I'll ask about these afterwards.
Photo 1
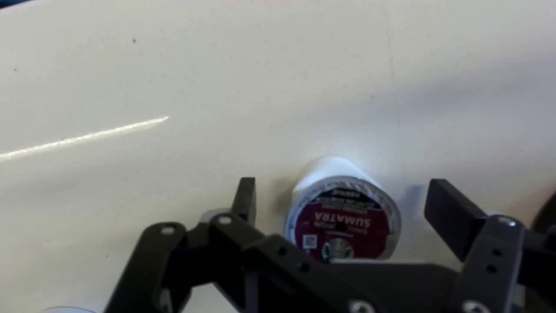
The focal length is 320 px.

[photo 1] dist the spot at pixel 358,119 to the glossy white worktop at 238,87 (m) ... 0.06
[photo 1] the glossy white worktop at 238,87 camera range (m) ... 0.16
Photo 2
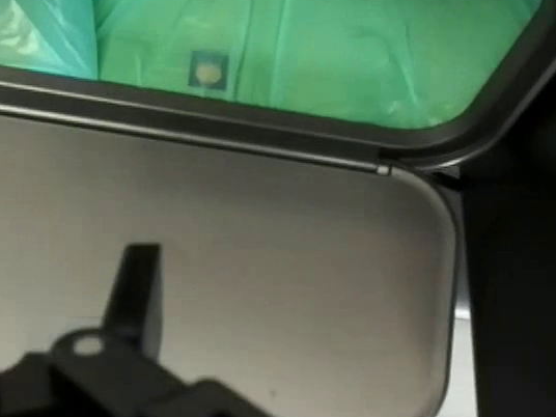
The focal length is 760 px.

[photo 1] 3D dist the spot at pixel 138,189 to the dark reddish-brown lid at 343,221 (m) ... 0.12
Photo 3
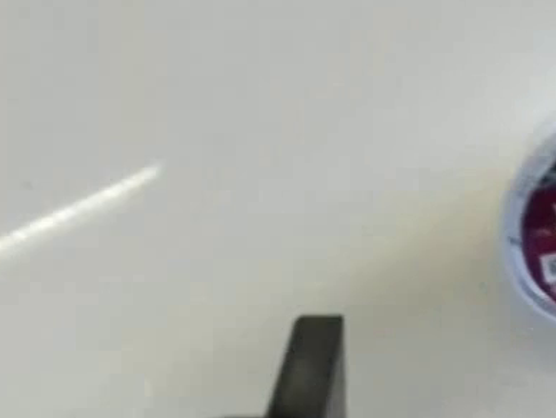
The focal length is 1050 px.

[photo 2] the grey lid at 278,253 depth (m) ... 0.29
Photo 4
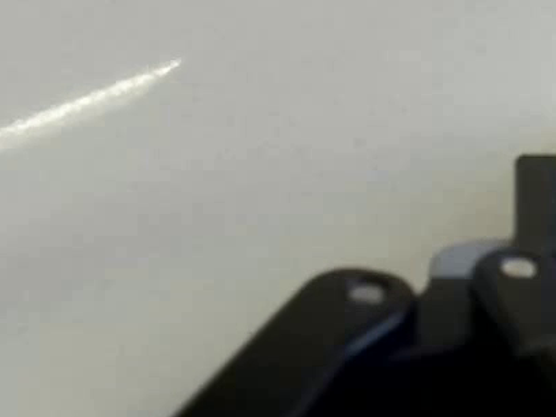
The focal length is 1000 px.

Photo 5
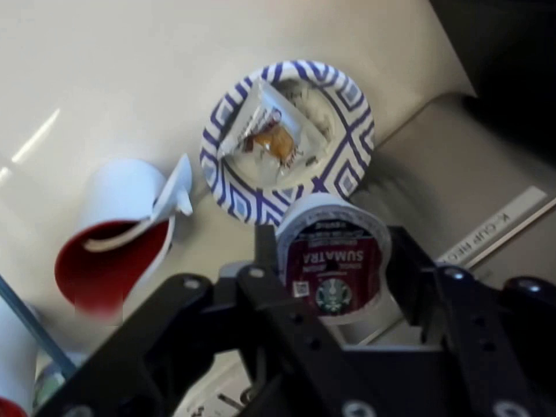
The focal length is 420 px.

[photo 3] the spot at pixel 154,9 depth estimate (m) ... 0.27
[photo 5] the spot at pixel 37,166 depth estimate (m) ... 0.34
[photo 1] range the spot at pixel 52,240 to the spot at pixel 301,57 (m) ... 0.19
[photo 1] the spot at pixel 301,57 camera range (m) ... 0.15
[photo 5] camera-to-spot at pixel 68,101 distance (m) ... 0.32
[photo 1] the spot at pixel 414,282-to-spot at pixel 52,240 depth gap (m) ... 0.11
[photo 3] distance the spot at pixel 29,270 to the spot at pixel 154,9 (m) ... 0.08
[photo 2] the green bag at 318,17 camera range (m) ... 0.33
